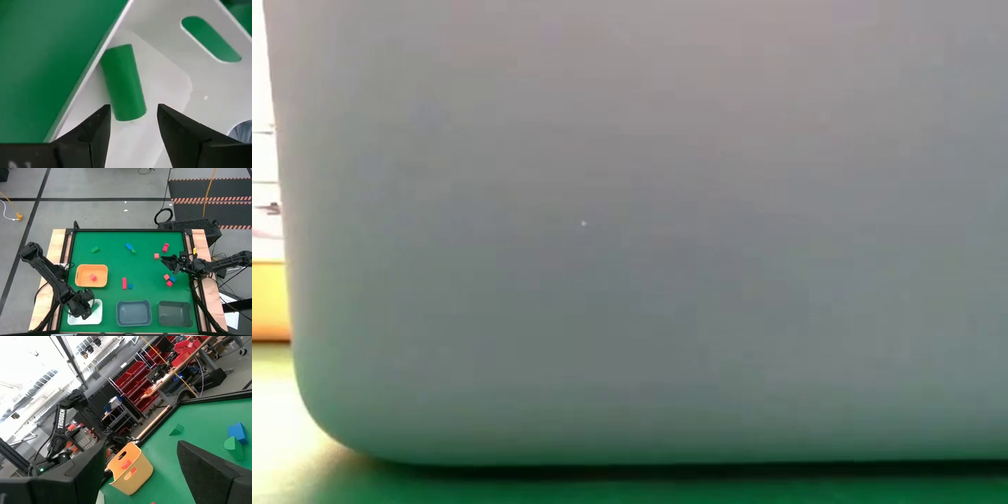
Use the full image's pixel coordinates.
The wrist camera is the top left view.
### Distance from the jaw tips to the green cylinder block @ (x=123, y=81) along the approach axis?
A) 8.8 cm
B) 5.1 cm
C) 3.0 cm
C)

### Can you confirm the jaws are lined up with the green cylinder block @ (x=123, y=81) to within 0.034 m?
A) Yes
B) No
A)

